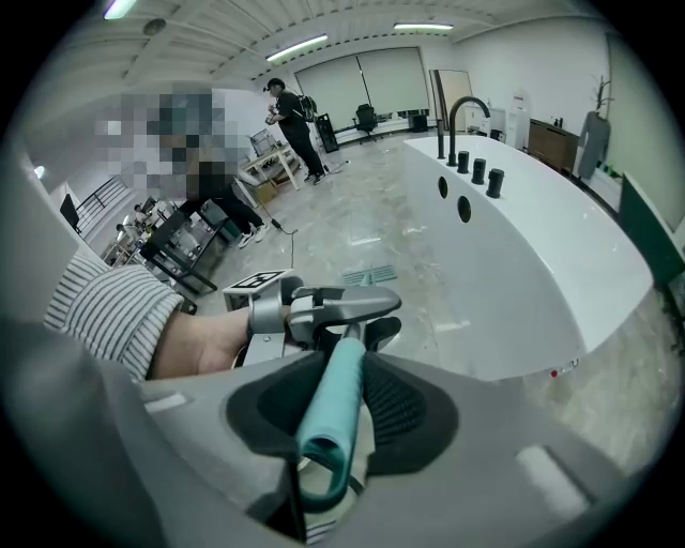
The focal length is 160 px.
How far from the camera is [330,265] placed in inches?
47.35

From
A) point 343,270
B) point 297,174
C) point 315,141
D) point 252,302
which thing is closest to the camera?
point 252,302

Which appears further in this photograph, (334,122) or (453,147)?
(334,122)

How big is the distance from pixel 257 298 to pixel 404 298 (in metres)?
0.851

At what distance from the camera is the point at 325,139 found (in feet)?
12.046

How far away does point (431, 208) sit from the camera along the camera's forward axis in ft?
2.824

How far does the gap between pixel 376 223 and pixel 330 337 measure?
131.1 centimetres

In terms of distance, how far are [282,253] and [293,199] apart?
124.1 centimetres

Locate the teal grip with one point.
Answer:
(338, 364)

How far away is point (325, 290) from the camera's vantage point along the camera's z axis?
0.570ft

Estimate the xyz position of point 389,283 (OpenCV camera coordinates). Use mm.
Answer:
(278, 61, 964)

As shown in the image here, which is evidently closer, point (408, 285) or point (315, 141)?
point (408, 285)

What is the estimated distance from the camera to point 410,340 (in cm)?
72.9

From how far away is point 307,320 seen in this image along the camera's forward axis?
155 millimetres

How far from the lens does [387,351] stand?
0.731 meters

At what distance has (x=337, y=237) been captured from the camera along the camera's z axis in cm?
139.1

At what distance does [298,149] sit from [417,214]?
2175mm

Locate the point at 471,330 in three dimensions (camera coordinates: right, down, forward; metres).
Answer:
(0.575, 0.257, 0.594)
